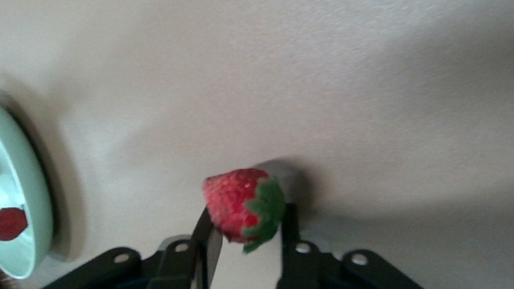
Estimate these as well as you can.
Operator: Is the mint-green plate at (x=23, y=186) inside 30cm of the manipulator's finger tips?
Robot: Yes
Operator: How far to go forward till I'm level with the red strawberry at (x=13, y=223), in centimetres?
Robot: 14.7
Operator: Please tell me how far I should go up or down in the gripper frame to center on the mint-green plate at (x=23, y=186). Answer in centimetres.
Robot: down by 2.1
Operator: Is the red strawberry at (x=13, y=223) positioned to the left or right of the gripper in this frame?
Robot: left
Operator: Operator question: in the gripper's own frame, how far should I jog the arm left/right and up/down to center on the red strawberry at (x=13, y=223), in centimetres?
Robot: left by 24.0 and down by 7.4
